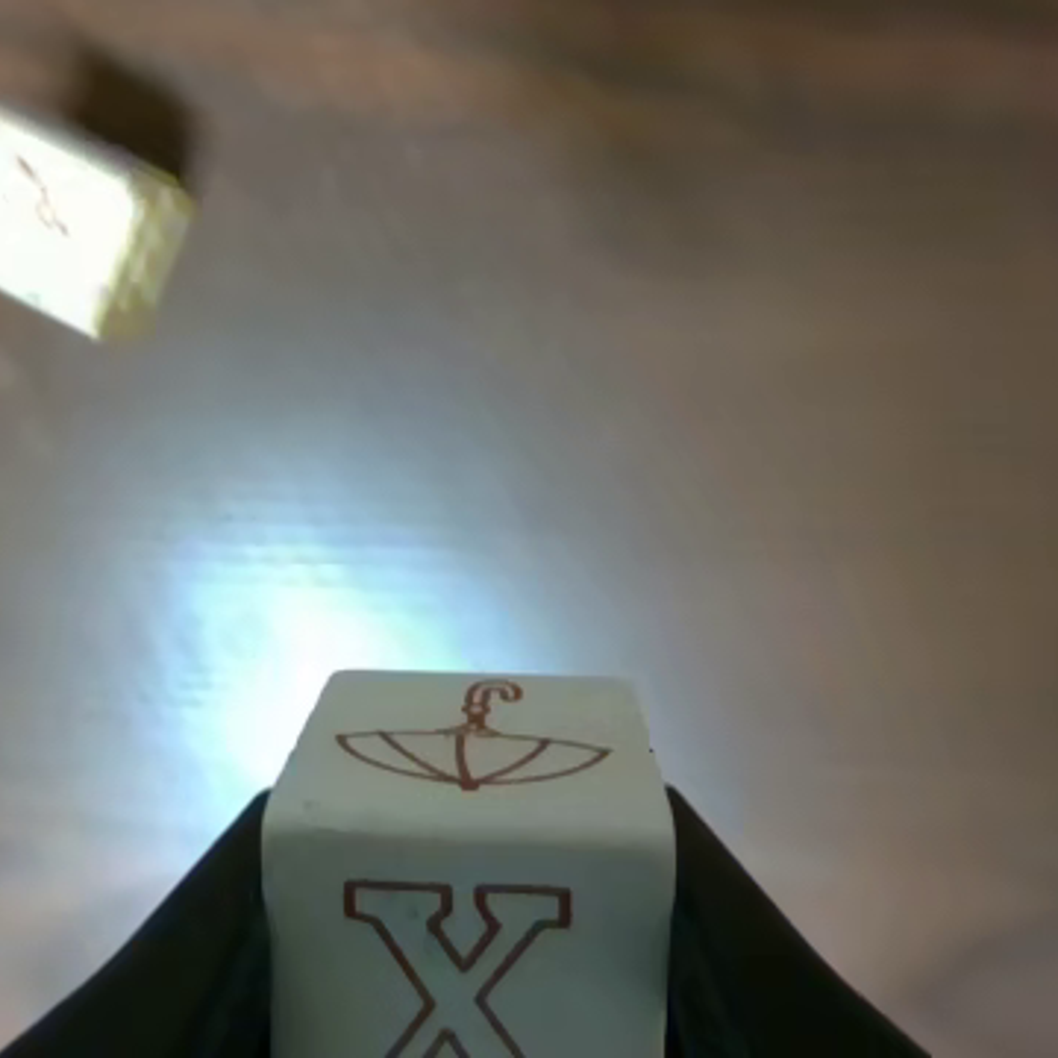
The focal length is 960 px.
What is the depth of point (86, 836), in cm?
24.8
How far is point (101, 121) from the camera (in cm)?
19.9
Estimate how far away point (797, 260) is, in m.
0.200
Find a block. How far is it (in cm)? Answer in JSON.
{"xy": [66, 216], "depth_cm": 17.8}
